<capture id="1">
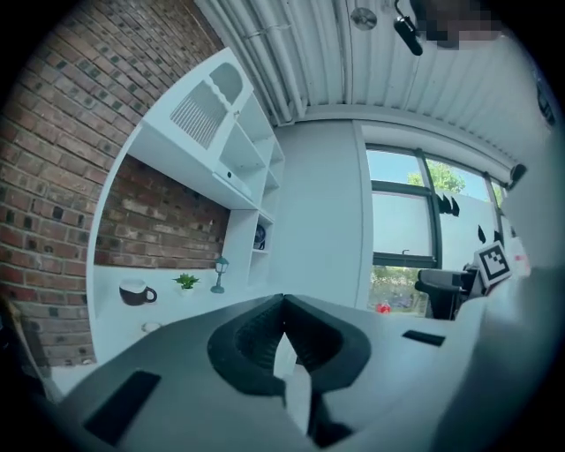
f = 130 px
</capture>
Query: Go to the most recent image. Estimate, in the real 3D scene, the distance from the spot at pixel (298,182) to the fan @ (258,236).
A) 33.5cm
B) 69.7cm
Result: B)
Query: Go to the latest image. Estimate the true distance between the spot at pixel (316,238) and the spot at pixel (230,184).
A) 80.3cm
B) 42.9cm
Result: A)
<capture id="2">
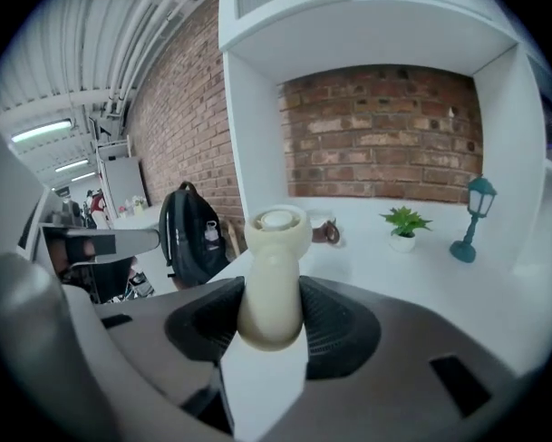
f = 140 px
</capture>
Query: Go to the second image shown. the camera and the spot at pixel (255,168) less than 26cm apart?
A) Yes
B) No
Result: B)
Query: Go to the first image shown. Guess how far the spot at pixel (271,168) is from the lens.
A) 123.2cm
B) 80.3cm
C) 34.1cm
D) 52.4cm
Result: A)
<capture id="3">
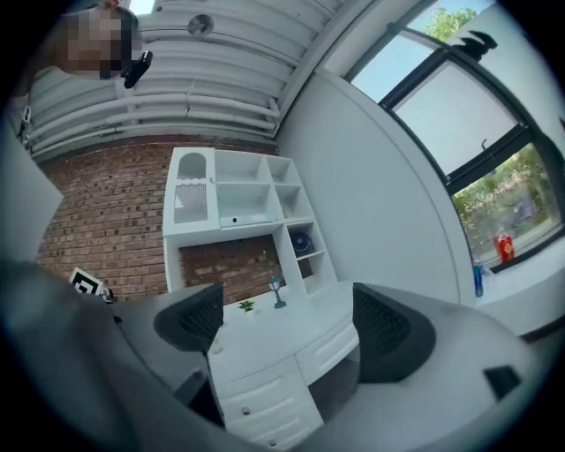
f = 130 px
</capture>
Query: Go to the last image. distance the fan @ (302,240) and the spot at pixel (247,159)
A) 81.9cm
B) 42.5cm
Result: A)
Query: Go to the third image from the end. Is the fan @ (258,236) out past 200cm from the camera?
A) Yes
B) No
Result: B)
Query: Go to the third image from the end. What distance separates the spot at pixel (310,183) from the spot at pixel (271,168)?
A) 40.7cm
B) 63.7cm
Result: A)
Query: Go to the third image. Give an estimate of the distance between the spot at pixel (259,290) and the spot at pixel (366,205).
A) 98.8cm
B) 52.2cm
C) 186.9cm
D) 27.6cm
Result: A)
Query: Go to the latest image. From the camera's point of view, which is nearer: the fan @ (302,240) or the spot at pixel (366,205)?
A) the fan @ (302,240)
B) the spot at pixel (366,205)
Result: B)
